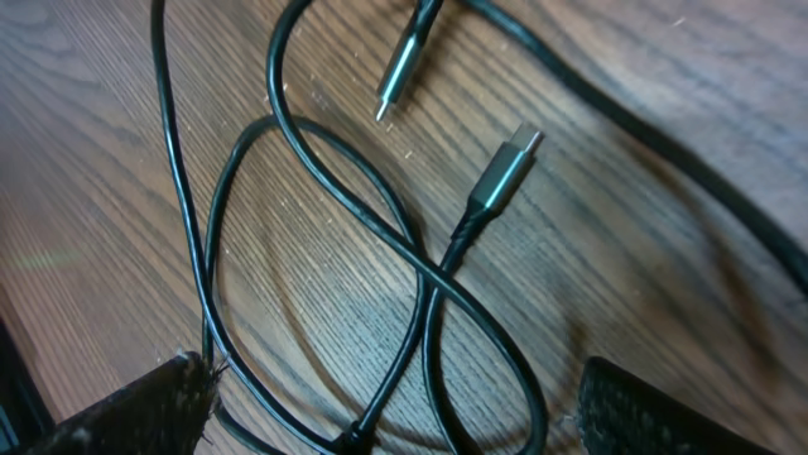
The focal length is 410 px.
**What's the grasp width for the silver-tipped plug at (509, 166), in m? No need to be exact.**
0.01 m.

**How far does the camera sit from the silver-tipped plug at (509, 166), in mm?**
127 mm.

